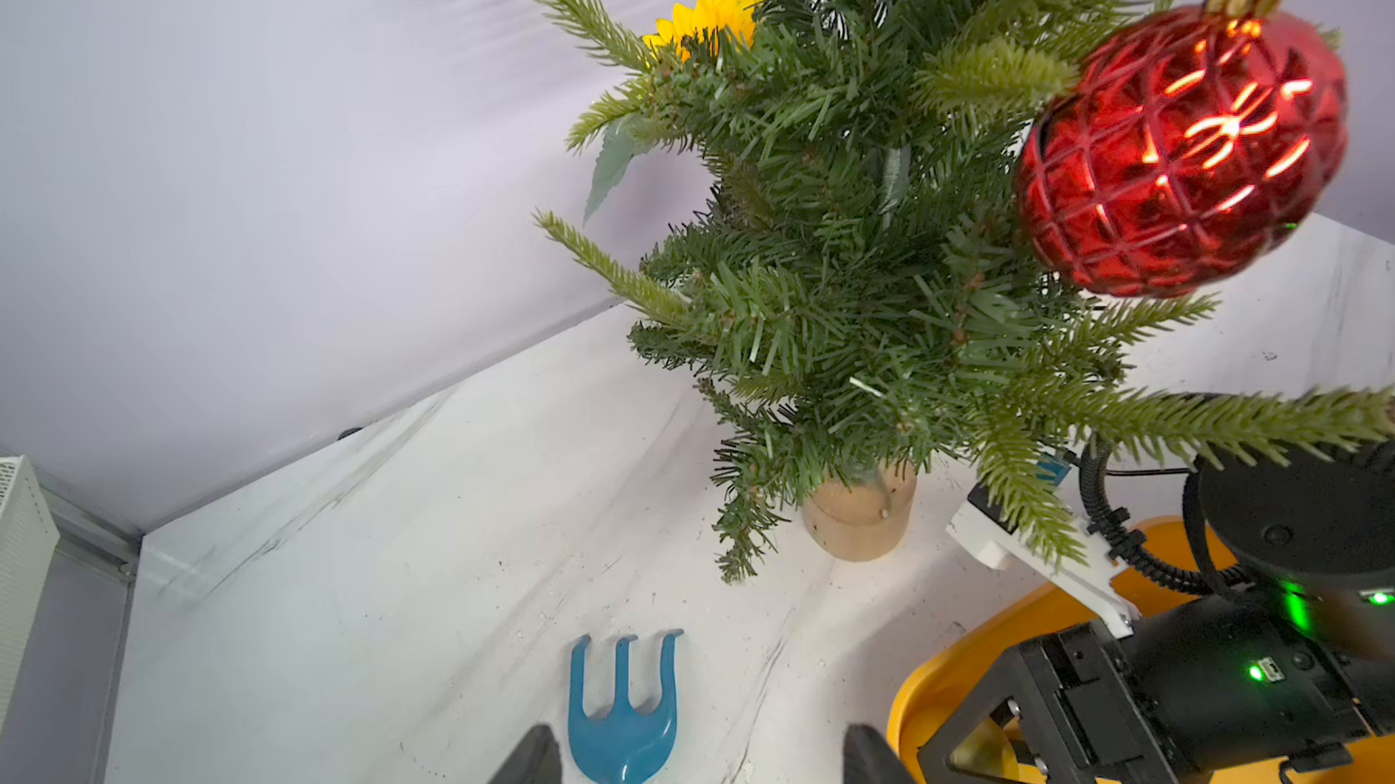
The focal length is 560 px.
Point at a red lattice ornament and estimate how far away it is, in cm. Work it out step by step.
Position in the image: (1181, 164)
Opposite edges: (1110, 40), (1258, 256)
Span in pixels = √((1258 - 1110)² + (256 - 40)²) = 262 px
Real span ≈ 5.7 cm
Depth = focal length · real span / span in pixels = 560 · 5.7 / 262 = 12.2 cm
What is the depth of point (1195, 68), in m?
0.117
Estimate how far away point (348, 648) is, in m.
0.422
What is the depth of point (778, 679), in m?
0.363
